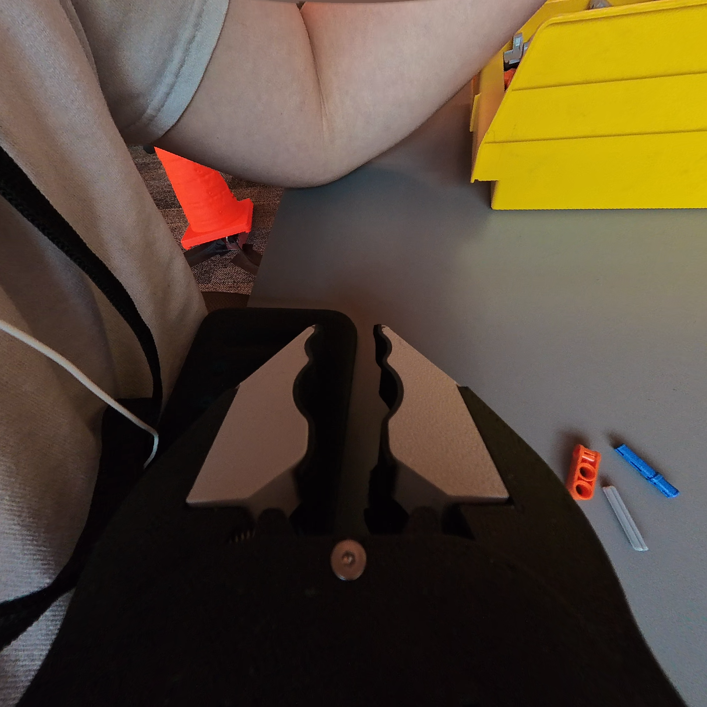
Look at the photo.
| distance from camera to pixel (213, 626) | 4.3 centimeters |
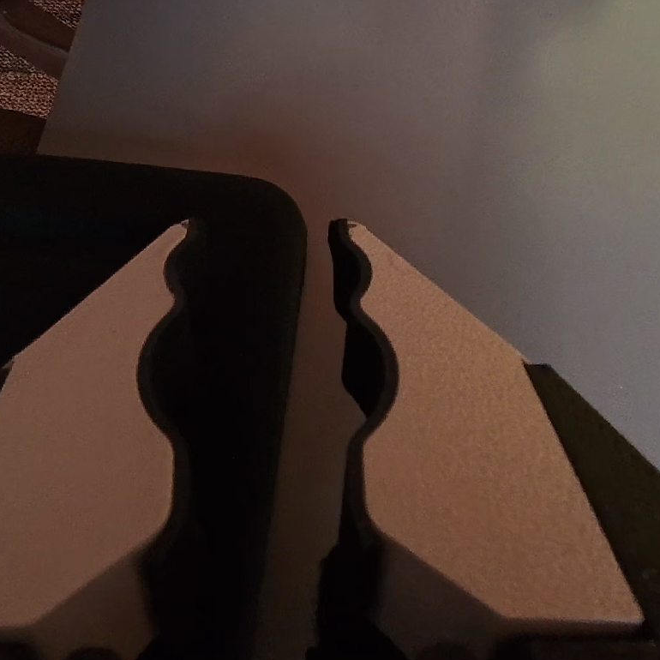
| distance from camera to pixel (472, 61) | 20.5 centimeters |
